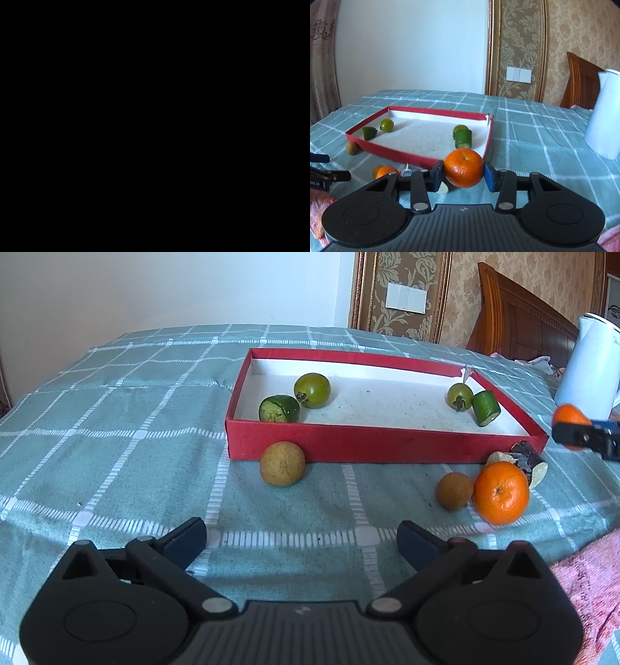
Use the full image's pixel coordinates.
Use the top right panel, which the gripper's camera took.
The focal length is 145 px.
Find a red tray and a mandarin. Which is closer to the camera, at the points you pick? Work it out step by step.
Red tray: at (397, 154), depth ≈ 22.1 cm
Mandarin: at (463, 167), depth ≈ 11.8 cm
Comparison: 11.8 < 22.1
Closer to the camera: mandarin
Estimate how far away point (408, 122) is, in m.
0.38
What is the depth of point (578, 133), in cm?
36.0
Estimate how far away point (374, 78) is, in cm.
87.4
